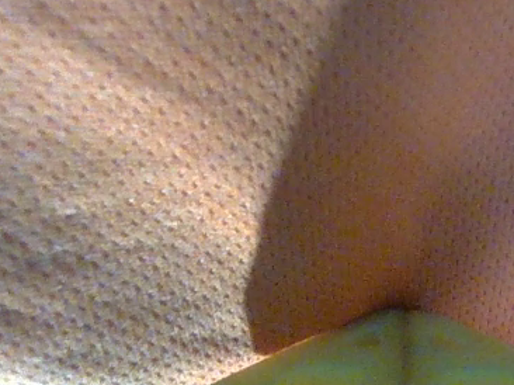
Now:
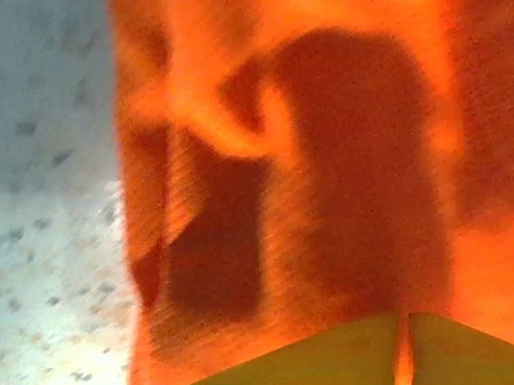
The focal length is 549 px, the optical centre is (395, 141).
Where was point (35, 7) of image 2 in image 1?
out of view
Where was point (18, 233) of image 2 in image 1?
out of view
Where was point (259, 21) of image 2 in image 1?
out of view
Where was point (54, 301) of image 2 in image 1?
out of view
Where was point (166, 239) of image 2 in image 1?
out of view
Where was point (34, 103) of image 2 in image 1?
out of view
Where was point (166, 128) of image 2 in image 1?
out of view
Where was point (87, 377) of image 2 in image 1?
out of view
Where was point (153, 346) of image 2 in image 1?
out of view
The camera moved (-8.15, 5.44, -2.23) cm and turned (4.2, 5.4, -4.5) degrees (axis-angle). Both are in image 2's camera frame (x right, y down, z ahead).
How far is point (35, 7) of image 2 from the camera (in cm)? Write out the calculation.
Match in image 1: out of view, so can't triangulate
Depth by eye: about 9.0 cm
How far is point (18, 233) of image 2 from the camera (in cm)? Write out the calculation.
Match in image 1: out of view, so can't triangulate
Depth by eye: about 10.4 cm
